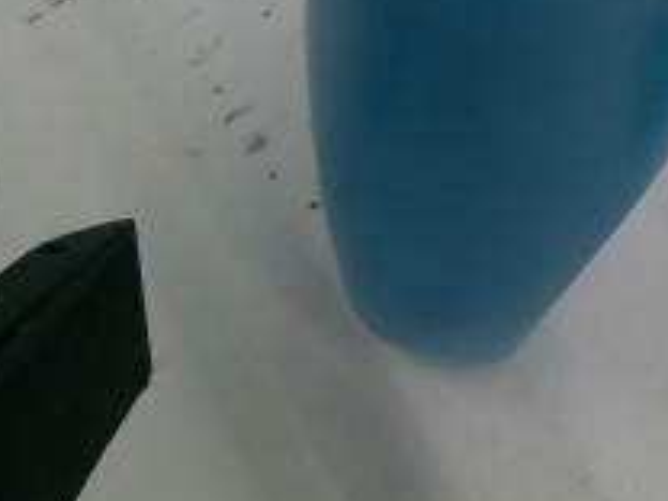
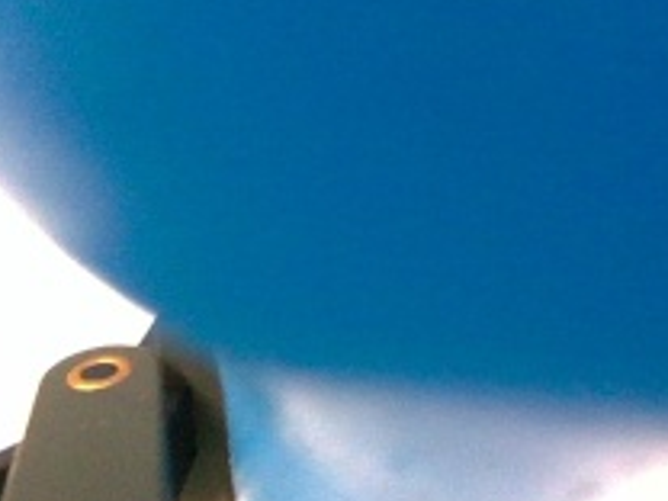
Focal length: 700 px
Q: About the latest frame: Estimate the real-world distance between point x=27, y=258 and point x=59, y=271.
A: About 1.3 cm apart.
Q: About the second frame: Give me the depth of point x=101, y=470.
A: It's roughly 6.3 cm from the lens.
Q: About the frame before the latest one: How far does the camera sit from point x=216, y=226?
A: 17.3 cm.
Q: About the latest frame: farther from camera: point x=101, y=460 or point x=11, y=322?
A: I think point x=11, y=322.
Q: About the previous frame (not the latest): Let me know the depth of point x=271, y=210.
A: Close to 17.2 cm.
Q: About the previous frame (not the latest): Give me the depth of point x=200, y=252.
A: The depth is 17.1 cm.
